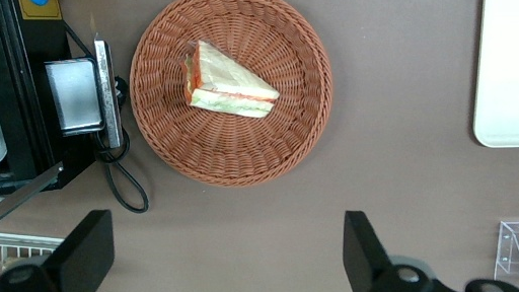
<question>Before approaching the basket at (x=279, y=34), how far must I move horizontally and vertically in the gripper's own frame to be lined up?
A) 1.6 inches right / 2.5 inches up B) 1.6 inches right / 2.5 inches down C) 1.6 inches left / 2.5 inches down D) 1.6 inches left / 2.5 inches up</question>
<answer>A) 1.6 inches right / 2.5 inches up</answer>
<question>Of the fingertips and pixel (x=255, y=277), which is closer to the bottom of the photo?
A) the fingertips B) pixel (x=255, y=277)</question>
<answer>B) pixel (x=255, y=277)</answer>
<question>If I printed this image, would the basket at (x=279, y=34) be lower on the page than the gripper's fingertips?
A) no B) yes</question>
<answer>A) no</answer>
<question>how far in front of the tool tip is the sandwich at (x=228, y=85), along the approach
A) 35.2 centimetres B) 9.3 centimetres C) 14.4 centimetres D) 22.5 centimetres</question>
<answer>A) 35.2 centimetres</answer>
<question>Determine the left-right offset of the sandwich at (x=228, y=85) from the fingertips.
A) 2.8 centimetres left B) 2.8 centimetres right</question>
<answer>A) 2.8 centimetres left</answer>
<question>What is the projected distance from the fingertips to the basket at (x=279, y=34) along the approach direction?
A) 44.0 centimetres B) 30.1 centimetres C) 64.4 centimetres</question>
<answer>A) 44.0 centimetres</answer>
